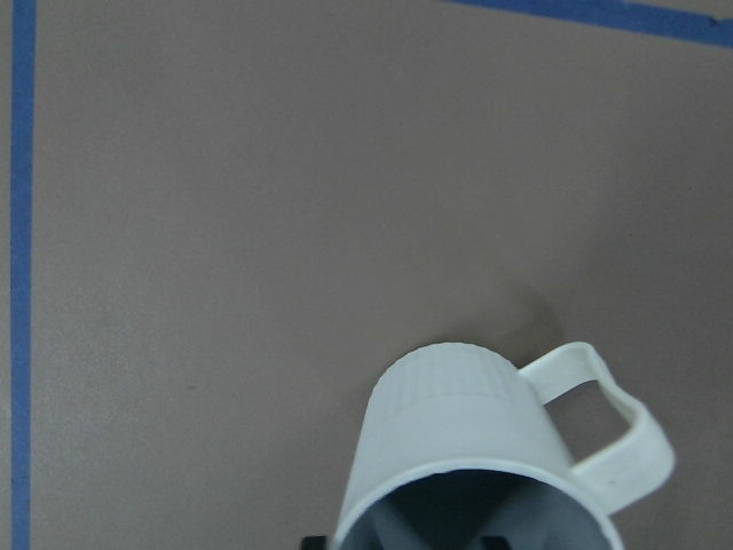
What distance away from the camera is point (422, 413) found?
178 mm

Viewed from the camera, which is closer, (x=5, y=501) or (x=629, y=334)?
(x=629, y=334)

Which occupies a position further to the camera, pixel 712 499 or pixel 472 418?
pixel 712 499

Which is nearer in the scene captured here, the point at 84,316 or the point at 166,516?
the point at 84,316

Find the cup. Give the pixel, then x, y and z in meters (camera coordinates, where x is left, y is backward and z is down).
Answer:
(470, 453), at (-0.029, -0.151, 0.049)

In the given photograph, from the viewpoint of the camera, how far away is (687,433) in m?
0.249

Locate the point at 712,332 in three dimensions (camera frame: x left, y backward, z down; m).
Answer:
(-0.155, -0.238, 0.025)

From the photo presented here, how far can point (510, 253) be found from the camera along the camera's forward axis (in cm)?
23.6

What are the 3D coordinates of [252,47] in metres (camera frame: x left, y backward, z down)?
(0.048, -0.224, -0.097)

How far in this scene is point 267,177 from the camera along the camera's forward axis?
9.25 inches

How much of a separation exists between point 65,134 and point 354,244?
0.450ft

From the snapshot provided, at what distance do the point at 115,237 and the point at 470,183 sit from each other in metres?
0.163

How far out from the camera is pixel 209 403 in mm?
260

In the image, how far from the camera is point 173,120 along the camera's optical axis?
232 millimetres

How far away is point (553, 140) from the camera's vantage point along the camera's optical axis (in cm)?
22.5

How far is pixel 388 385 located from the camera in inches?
8.70

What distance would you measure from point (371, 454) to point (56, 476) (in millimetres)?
194

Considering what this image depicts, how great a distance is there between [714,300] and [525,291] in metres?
0.083
